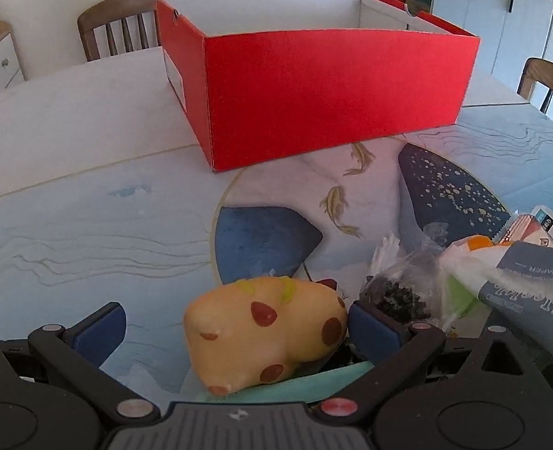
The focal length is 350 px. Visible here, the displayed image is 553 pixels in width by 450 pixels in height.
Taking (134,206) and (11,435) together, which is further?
(134,206)

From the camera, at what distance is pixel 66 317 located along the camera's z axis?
0.565 ft

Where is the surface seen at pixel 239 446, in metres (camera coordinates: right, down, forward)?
(-0.005, 0.037, 0.049)

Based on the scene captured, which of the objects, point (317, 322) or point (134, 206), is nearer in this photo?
point (317, 322)

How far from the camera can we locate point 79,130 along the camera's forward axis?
1.015 ft

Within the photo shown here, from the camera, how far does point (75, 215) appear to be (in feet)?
0.748

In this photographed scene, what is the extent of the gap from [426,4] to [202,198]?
2.759 m

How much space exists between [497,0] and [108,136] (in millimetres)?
2375

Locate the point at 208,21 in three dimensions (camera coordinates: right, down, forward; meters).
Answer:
(-0.074, -0.238, 0.352)

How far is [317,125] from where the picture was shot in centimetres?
27.0

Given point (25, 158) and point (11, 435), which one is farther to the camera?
point (25, 158)

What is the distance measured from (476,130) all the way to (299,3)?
0.869ft

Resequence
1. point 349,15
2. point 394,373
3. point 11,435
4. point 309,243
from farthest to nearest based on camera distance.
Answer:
point 349,15, point 309,243, point 394,373, point 11,435

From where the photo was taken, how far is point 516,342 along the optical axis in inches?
3.05

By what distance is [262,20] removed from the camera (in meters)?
0.376

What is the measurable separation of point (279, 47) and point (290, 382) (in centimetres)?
19.1

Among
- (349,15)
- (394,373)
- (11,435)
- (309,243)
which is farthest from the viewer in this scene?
(349,15)

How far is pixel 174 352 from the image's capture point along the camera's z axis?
0.167 metres

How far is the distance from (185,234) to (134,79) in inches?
11.06

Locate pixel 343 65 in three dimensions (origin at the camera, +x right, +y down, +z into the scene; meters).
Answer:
(0.051, -0.116, 0.233)

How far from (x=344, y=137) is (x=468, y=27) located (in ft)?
7.734

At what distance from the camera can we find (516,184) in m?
0.283

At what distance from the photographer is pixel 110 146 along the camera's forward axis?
0.287 meters
